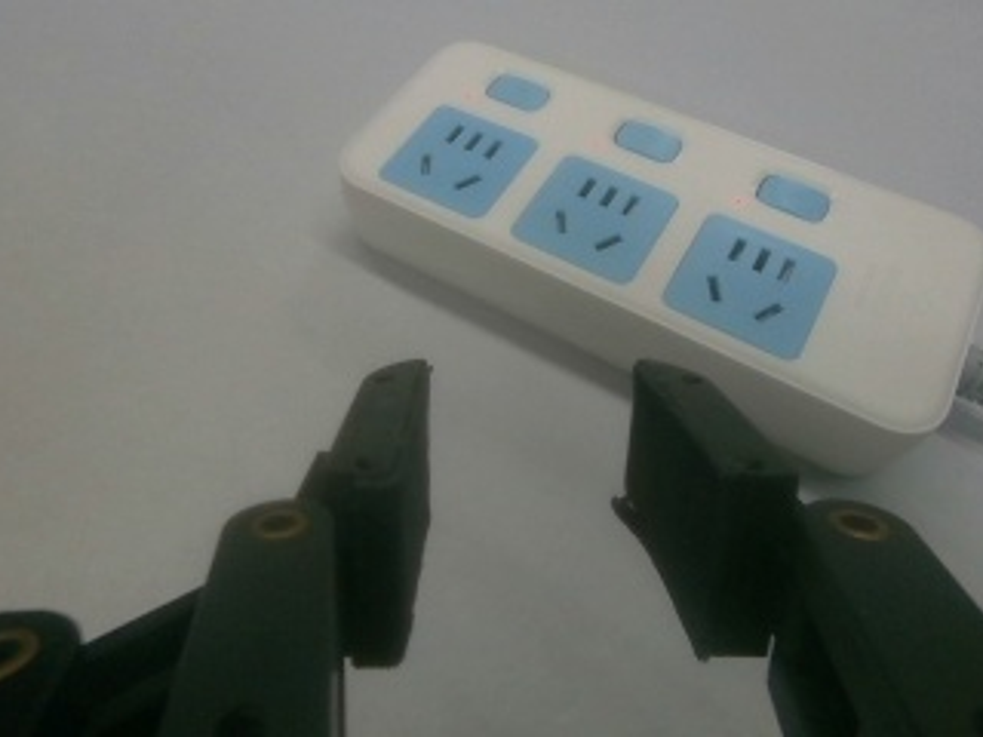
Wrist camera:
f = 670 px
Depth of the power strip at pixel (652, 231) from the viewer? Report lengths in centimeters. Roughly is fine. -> 17
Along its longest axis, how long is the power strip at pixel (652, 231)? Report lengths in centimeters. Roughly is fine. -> 16
